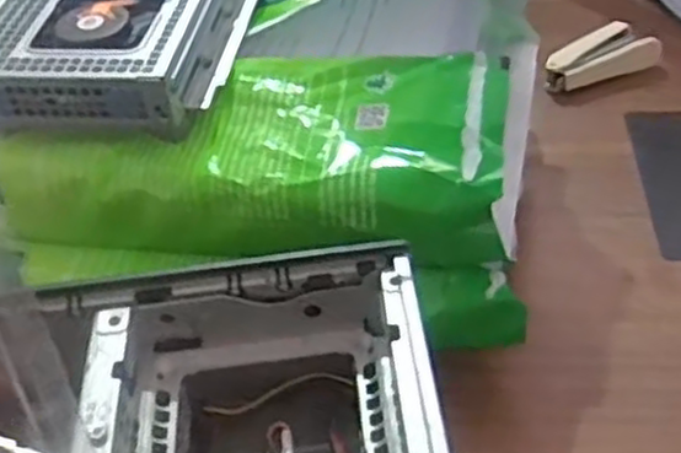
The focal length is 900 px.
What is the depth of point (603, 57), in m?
0.673
